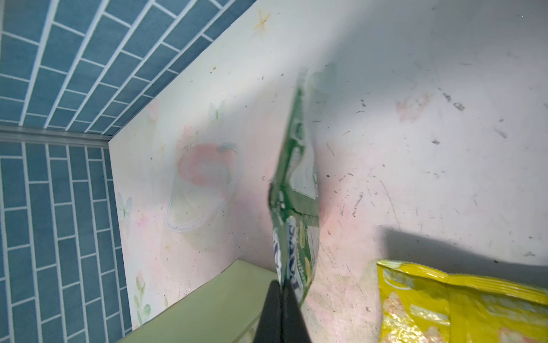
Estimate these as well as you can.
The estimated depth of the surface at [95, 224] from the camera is sixty-two centimetres.
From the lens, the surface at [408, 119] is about nineteen centimetres away.
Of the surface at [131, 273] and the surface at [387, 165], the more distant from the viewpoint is the surface at [131, 273].
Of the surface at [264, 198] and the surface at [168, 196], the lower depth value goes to the surface at [264, 198].
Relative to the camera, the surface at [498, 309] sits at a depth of fourteen centimetres.
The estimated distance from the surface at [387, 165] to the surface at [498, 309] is thirteen centimetres.
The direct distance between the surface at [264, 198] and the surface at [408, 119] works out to twenty centimetres.
